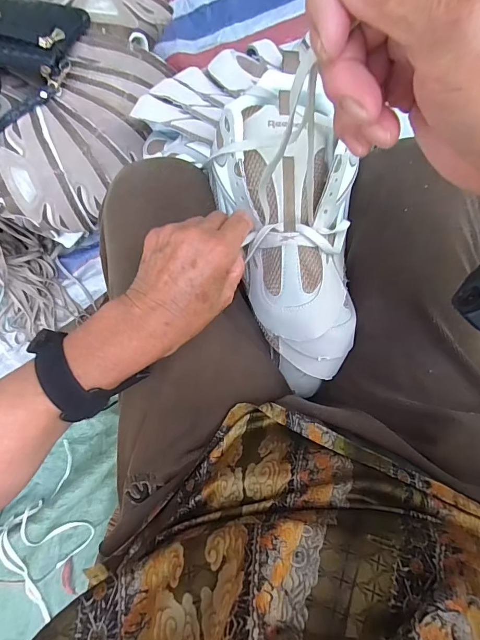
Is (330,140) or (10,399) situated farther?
(330,140)

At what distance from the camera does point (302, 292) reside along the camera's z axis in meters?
0.327

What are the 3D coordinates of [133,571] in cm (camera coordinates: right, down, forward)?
(-6.5, 15.2, 23.4)

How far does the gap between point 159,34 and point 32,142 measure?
305 millimetres

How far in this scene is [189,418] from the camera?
0.351m

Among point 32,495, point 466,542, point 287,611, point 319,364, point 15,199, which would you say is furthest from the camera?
point 32,495

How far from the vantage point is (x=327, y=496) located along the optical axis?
0.276m

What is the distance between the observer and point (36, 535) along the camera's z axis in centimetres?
69.5

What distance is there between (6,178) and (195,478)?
451mm

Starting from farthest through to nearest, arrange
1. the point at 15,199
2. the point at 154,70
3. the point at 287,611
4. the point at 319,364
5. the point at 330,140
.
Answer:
the point at 154,70 → the point at 15,199 → the point at 319,364 → the point at 330,140 → the point at 287,611

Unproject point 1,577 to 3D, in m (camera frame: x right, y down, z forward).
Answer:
(-0.445, 0.480, 0.720)

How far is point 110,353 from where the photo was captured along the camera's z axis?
270 millimetres

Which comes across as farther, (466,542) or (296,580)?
(466,542)

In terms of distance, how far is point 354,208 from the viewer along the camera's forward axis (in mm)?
366

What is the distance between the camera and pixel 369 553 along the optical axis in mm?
221

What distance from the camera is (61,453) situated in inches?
30.11

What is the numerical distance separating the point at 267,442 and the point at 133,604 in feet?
0.491

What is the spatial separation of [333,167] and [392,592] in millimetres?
306

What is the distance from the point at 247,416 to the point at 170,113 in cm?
37.7

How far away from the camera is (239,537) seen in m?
0.235

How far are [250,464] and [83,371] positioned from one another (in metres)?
0.146

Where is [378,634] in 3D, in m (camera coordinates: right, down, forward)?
(0.071, 0.162, 0.199)

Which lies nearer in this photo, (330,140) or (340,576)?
(340,576)
